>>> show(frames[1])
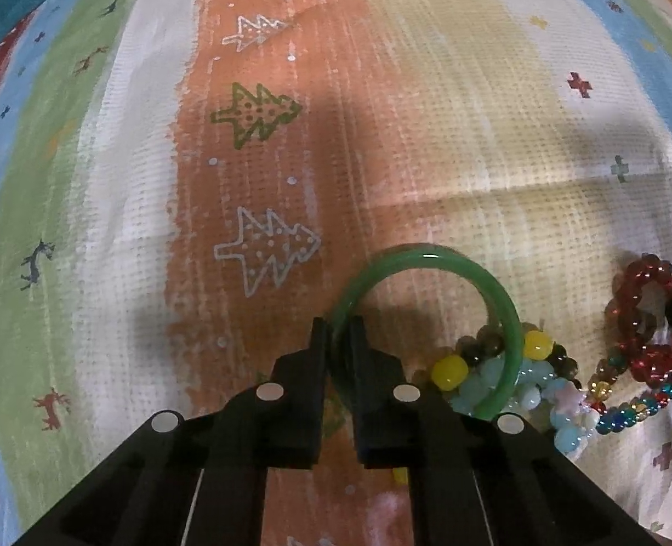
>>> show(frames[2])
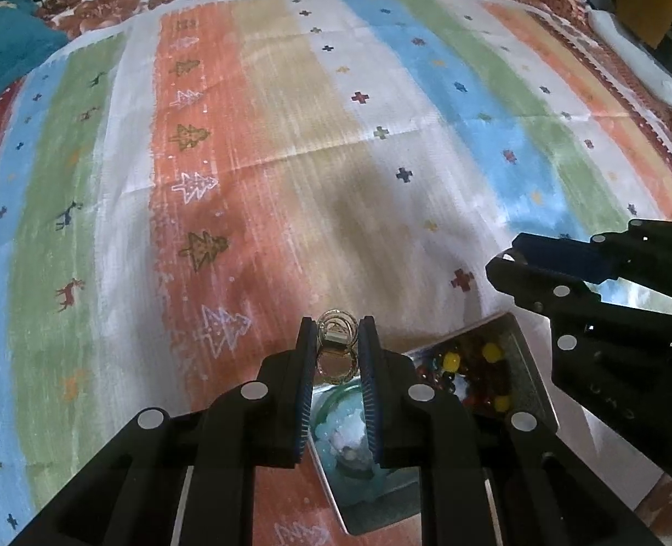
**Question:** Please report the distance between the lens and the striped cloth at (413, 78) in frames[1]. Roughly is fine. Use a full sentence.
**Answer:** From where the picture was taken, the striped cloth at (413, 78) in frames[1] is about 0.15 metres away.

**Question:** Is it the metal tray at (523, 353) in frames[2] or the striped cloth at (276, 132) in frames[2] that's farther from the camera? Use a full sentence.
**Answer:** When the metal tray at (523, 353) in frames[2] and the striped cloth at (276, 132) in frames[2] are compared by camera distance, the farther is the striped cloth.

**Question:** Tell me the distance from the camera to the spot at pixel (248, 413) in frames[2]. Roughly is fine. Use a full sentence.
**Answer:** The depth at the spot at pixel (248, 413) in frames[2] is 0.07 metres.

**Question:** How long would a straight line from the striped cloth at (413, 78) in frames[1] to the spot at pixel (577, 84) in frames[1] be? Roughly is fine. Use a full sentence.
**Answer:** The straight-line distance between the striped cloth at (413, 78) in frames[1] and the spot at pixel (577, 84) in frames[1] is 0.11 metres.

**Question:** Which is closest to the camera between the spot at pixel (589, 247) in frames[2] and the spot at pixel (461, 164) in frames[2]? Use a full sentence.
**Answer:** Looking at the spot at pixel (589, 247) in frames[2] and the spot at pixel (461, 164) in frames[2], the camera sits closer to the spot at pixel (589, 247) in frames[2].

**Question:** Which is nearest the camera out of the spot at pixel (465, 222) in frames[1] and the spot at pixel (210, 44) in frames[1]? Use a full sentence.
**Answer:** From the camera's viewpoint, the closer of the spot at pixel (465, 222) in frames[1] and the spot at pixel (210, 44) in frames[1] is the spot at pixel (465, 222) in frames[1].

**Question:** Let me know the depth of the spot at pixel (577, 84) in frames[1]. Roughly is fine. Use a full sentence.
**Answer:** The spot at pixel (577, 84) in frames[1] sits 0.14 metres from the camera.

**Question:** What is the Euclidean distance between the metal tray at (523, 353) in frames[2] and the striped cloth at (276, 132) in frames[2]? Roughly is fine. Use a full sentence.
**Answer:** From the metal tray at (523, 353) in frames[2] to the striped cloth at (276, 132) in frames[2] it is 0.29 metres.

